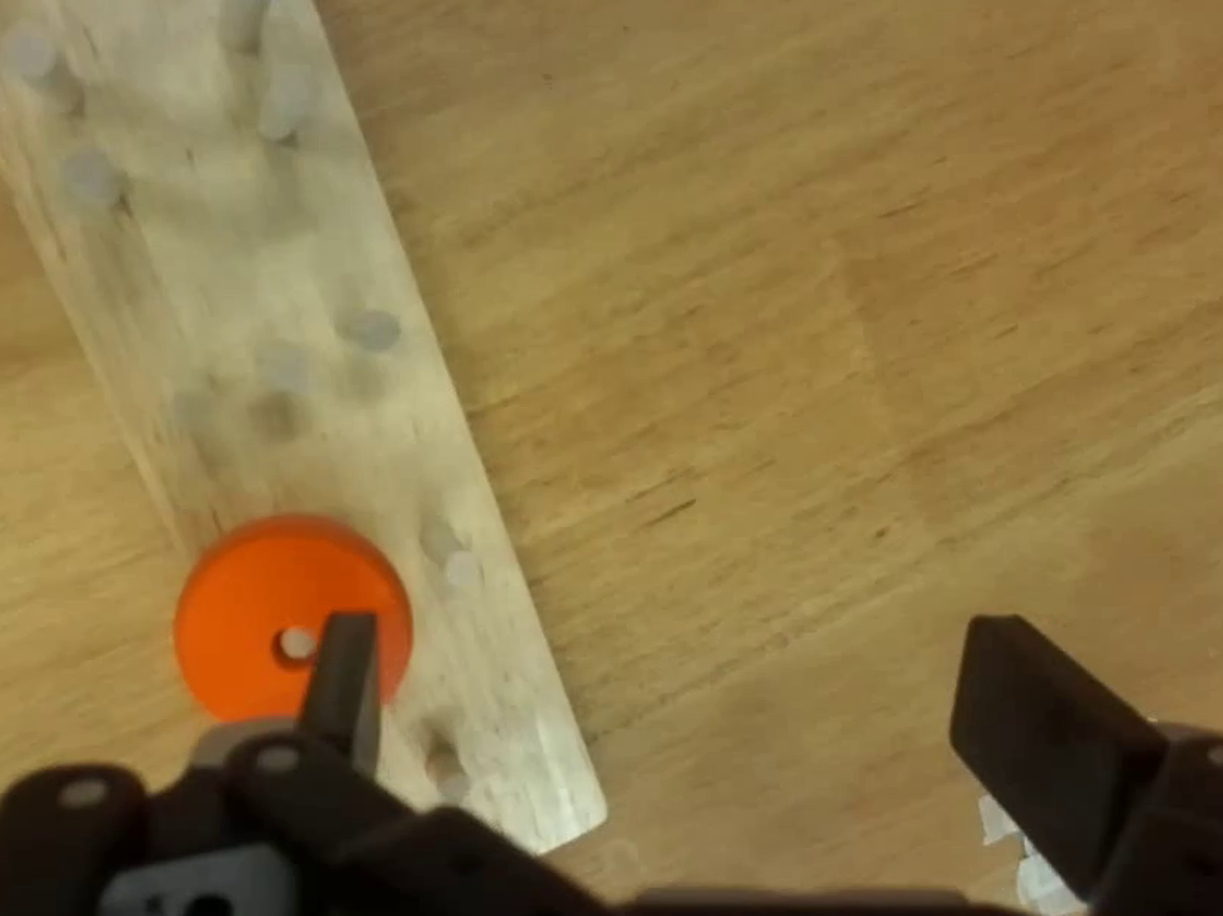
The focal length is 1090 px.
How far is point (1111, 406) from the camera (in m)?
0.232
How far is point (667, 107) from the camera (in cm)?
19.4
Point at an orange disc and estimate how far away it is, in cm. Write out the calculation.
Position in the image: (290, 570)
Edges: (174, 634), (407, 596)
Size in pixels = √((407 - 174)² + (634 - 596)²) = 236 px
Actual size ≈ 3.9 cm
Depth = focal length · actual size / size in pixels = 1090 · 3.9 / 236 = 18.0 cm
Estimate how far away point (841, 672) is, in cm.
23.2
